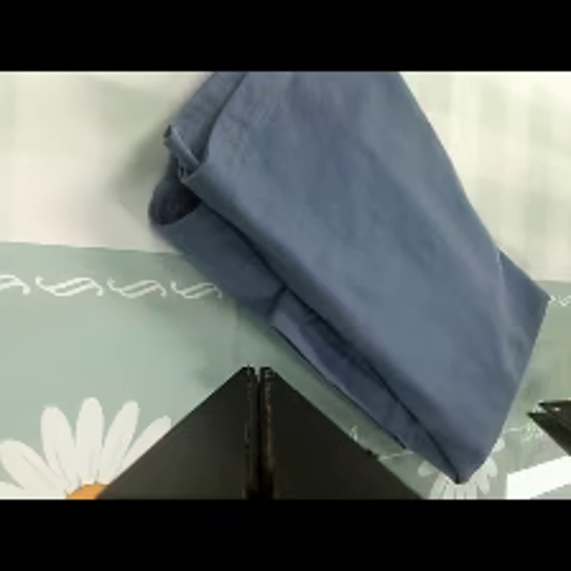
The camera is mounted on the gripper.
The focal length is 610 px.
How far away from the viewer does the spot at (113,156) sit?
Maybe 11.5 inches.

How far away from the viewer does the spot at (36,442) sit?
Maybe 10.8 inches.

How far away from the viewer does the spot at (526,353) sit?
Maybe 19.2 inches.

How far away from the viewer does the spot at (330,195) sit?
Maybe 13.9 inches.

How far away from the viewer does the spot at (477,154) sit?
Maybe 18.5 inches.

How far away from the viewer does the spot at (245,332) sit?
Maybe 13.5 inches.

